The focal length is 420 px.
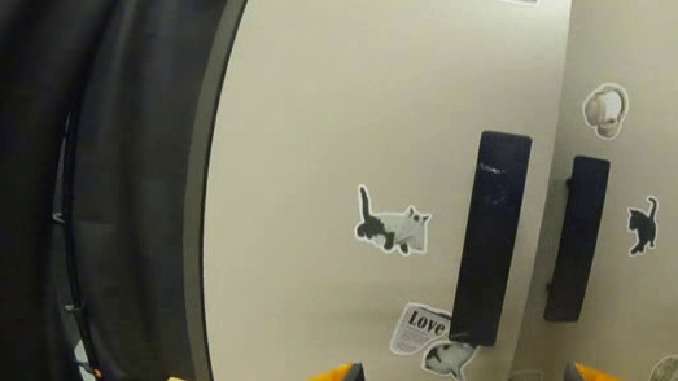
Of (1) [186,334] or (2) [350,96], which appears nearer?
(2) [350,96]

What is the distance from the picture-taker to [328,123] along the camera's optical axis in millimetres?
274

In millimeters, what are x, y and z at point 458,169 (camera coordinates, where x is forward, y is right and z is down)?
(246, 72, -15)

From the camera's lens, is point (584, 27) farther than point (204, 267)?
No

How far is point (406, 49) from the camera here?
253 mm

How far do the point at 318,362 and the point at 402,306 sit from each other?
0.088m

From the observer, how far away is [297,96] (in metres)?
0.281

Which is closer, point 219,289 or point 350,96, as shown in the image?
point 350,96

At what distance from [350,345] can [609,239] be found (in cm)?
21.5

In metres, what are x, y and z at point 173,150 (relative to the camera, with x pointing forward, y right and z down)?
(0.700, -0.302, -0.076)

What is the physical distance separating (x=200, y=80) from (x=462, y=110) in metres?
0.570

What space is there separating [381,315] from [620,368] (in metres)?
0.230

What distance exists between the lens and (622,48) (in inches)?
9.55

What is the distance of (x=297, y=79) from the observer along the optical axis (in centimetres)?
28.0

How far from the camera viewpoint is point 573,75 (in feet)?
0.826

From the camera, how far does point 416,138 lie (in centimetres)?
25.5

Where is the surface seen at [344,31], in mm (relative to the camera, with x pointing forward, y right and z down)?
(268, -2, -122)

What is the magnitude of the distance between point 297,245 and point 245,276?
2.13 inches

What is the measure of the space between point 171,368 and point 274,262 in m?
0.695

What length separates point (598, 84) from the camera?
250mm

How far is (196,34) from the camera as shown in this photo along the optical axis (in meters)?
0.668
